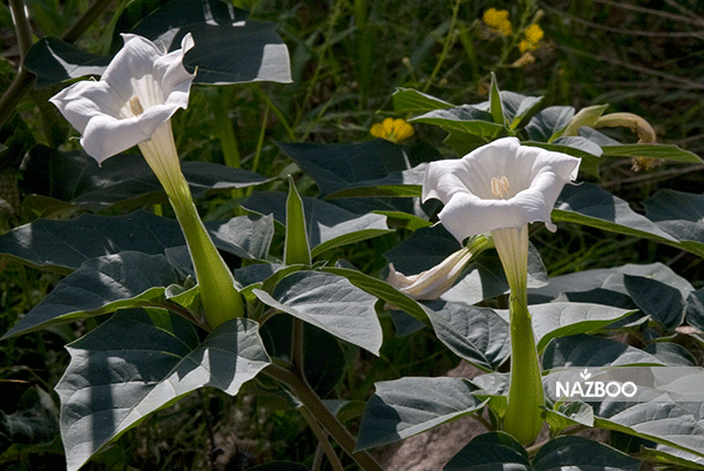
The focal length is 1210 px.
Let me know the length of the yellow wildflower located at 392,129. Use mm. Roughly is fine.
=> 29mm
